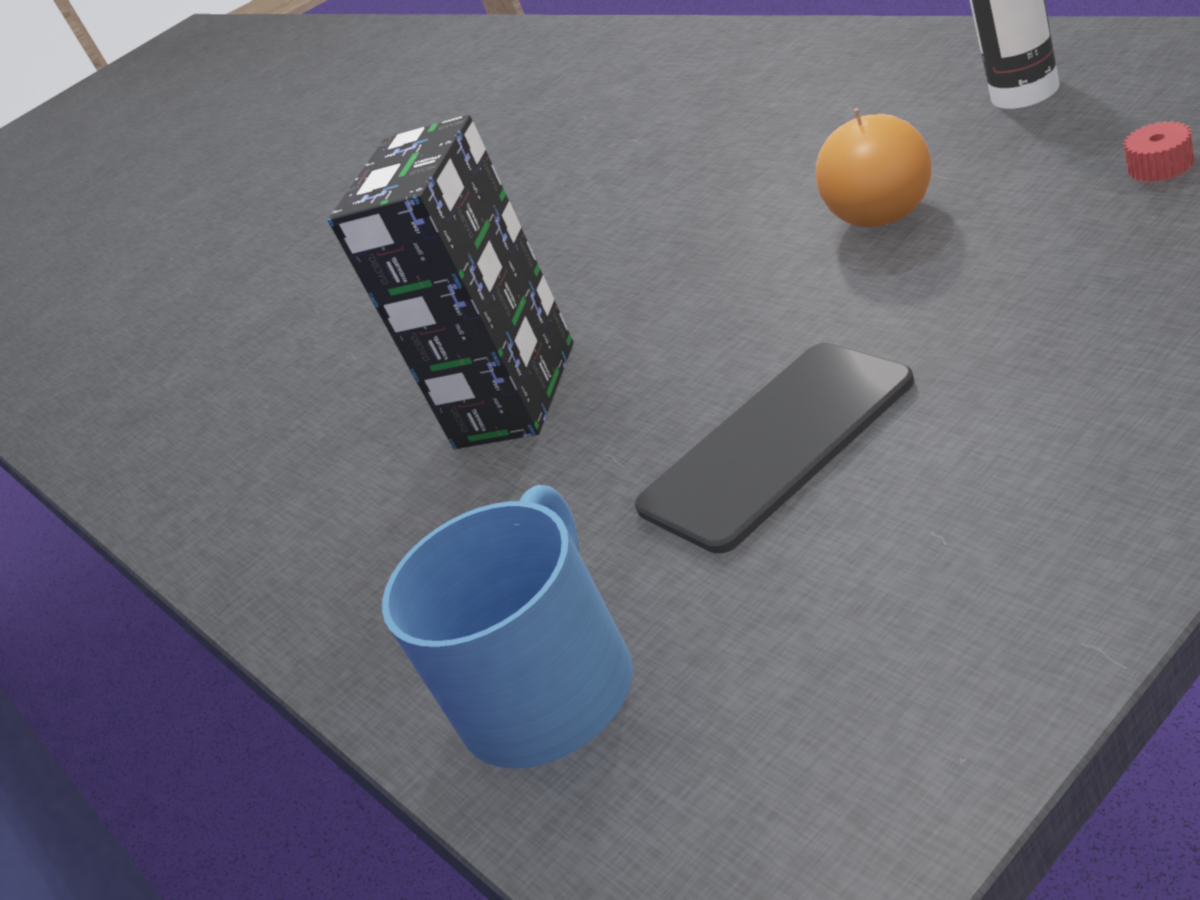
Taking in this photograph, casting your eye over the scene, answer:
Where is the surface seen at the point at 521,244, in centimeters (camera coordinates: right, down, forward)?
(-4.8, -12.5, 80.4)

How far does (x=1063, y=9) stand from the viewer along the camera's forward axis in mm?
2503

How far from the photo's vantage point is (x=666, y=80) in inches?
45.61

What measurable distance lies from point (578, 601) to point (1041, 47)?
1.760 ft

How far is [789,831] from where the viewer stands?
50.4cm

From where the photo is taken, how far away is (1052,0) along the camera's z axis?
2552mm

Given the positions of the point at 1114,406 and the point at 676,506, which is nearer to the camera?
the point at 1114,406

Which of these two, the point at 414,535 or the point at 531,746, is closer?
the point at 531,746

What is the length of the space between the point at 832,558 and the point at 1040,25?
44.4 cm

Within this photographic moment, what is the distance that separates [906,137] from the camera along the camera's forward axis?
2.596ft

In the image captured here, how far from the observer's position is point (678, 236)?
3.018 feet

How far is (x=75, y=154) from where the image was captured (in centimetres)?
172.2

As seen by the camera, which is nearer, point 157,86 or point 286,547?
point 286,547

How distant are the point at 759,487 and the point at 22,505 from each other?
216.6 cm

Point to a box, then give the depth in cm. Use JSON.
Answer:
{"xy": [455, 282], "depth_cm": 72.6}

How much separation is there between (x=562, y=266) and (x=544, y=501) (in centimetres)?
36.5

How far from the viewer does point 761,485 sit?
65.9 cm

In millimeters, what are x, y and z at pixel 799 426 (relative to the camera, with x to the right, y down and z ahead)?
(104, -12, 686)

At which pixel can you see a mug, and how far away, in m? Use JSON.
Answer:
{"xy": [524, 660], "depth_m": 0.545}
